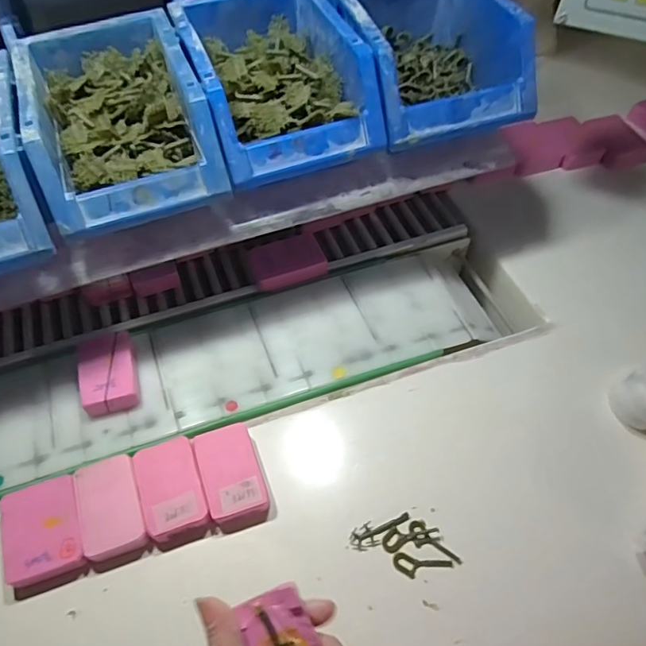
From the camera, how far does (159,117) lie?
382 millimetres

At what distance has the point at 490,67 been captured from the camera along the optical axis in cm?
45.8

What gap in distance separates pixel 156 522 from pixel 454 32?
490 mm

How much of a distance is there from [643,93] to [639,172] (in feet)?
0.479

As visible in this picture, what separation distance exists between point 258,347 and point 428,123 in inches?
8.85

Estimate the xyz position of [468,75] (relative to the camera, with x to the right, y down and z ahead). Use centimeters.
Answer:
(12.6, -21.4, 48.1)

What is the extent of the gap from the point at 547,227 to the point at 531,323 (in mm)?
117

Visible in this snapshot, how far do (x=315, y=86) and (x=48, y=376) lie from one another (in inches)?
13.13

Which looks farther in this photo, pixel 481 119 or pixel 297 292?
pixel 297 292

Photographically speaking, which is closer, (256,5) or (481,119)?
(481,119)

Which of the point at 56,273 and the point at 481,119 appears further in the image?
the point at 481,119

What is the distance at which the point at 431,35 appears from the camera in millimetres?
528

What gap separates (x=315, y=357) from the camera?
1.447ft

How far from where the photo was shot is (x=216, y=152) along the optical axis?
0.367 metres

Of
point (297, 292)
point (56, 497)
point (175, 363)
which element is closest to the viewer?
point (56, 497)

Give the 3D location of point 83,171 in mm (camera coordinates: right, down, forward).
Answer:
(-171, -105, 360)

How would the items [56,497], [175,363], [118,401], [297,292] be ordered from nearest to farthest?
1. [56,497]
2. [118,401]
3. [175,363]
4. [297,292]

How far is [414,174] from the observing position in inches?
17.16

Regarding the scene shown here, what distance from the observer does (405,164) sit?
440mm

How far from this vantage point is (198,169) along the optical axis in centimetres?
36.6

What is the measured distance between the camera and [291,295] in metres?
0.486

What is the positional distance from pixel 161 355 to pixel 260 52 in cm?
27.3

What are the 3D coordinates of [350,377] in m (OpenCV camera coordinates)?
(0.022, 0.049, 0.428)
